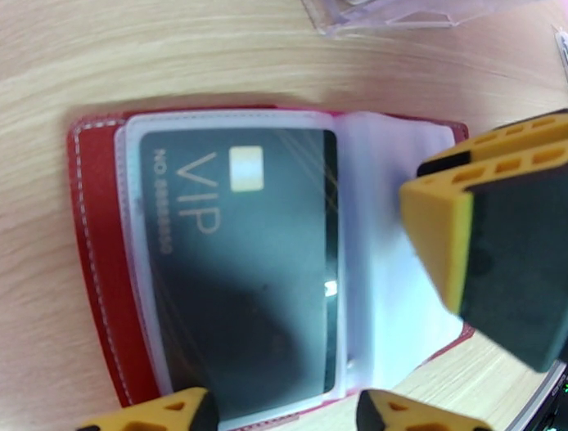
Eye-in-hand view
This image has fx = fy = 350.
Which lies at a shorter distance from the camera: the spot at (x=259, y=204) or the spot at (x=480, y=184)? The spot at (x=480, y=184)
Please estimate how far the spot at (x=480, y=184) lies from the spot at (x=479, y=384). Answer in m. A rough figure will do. 0.17 m
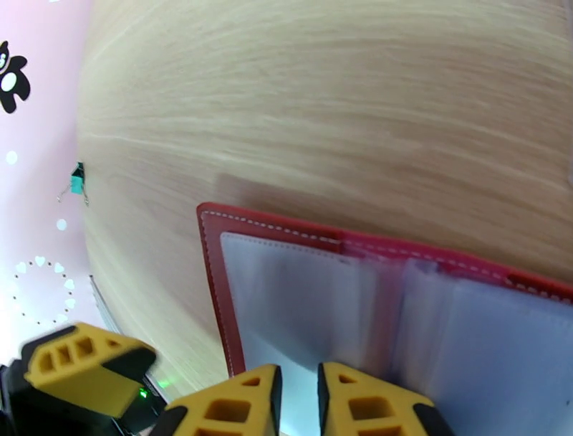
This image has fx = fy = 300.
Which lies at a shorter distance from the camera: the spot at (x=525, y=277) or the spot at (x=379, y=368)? The spot at (x=525, y=277)
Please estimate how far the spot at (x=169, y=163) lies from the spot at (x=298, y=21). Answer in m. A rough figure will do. 0.10 m
